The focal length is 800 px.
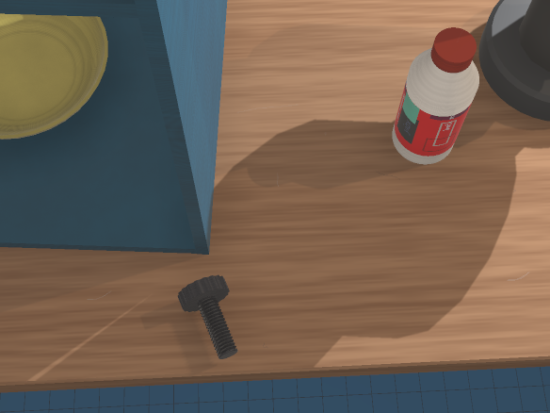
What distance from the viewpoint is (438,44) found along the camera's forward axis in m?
0.572

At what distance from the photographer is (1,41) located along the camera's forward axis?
0.716 meters

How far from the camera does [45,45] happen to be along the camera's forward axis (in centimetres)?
71.5

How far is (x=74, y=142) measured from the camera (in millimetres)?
680

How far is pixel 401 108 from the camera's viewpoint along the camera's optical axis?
0.644 metres

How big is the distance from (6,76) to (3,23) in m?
0.053

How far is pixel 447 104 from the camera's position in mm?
597

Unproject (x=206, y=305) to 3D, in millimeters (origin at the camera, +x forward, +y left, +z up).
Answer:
(607, 52, -74)

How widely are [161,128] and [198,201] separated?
0.151m

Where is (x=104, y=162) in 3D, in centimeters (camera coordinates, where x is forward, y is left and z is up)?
(67.2, 14.3, 3.7)

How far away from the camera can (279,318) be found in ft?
2.061

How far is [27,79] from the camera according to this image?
70.1 cm

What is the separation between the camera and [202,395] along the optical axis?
127.5 centimetres

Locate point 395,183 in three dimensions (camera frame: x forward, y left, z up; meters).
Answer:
(0.676, -0.101, 0.019)
